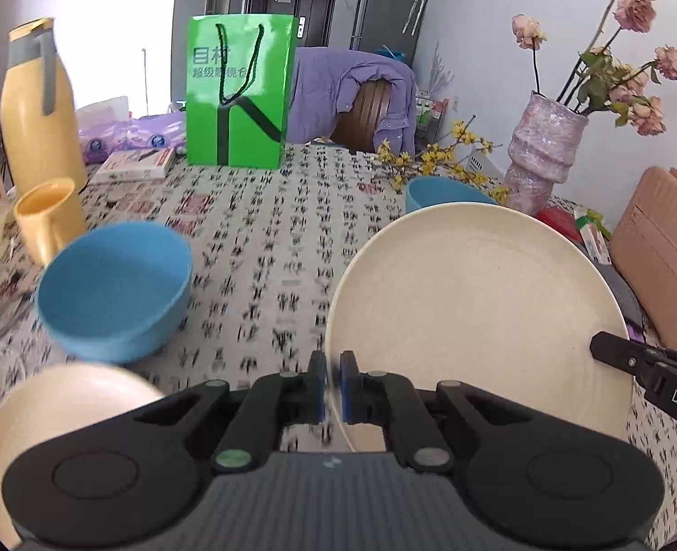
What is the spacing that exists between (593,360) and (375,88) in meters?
1.105

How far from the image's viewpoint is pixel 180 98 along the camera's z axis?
237.7cm

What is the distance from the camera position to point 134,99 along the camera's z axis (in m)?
2.131

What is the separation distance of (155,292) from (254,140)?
330 mm

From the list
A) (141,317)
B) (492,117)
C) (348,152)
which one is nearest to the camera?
(141,317)

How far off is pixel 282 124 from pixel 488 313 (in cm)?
45.6

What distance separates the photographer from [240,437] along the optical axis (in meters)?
0.064

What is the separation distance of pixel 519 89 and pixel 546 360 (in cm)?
137.4

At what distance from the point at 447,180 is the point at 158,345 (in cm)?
41.8

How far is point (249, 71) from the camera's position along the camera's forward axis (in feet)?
1.451

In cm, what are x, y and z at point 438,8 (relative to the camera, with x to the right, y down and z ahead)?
(75.9, -199.4, 187.6)

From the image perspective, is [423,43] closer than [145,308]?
No

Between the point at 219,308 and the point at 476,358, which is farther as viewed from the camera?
the point at 219,308

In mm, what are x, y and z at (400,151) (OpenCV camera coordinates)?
(225, -450, 1163)

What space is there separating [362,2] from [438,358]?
10.029 ft

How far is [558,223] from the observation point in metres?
0.527

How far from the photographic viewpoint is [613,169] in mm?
651

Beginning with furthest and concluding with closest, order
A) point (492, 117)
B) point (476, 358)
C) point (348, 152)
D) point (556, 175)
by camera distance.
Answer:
1. point (492, 117)
2. point (348, 152)
3. point (556, 175)
4. point (476, 358)

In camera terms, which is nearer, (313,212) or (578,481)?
(578,481)

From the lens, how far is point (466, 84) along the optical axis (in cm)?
155.8

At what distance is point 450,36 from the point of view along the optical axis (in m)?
1.733

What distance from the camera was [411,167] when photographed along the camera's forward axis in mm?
580

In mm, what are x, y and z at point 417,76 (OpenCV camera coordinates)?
(632, -1590, 2332)
